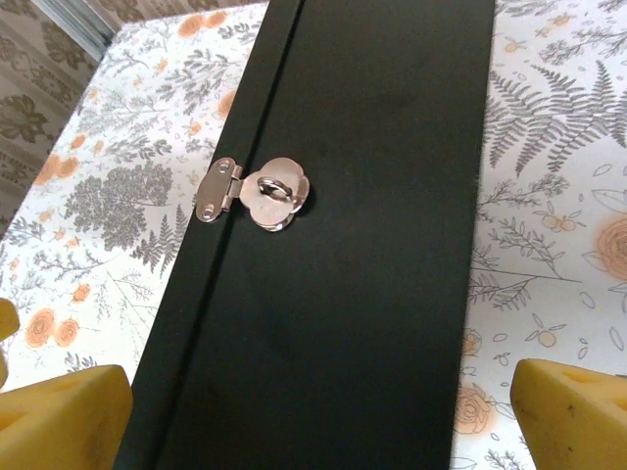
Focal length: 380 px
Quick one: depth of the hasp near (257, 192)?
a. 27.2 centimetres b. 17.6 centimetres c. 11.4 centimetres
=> c
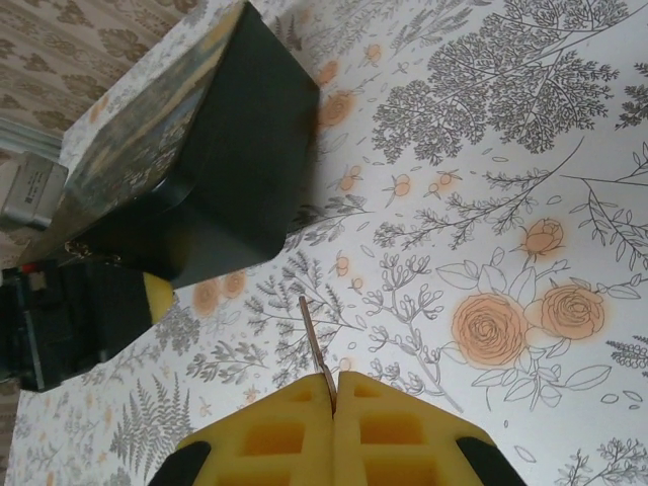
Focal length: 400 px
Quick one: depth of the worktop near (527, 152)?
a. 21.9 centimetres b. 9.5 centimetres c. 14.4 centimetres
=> a
